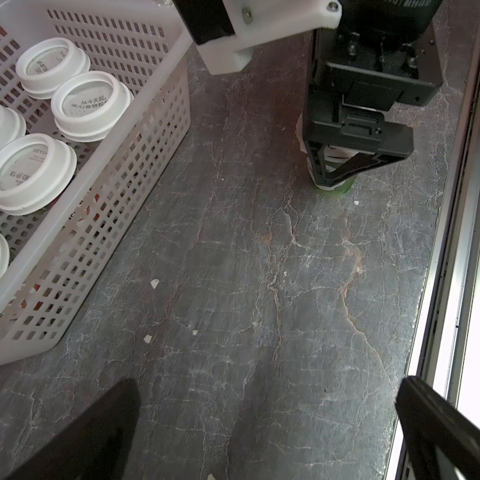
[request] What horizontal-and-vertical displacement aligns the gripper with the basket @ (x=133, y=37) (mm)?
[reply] left by 147 mm / up by 138 mm
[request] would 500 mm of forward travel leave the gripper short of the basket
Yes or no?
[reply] no
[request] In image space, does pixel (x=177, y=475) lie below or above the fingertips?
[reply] below
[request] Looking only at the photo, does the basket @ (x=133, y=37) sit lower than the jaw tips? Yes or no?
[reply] no
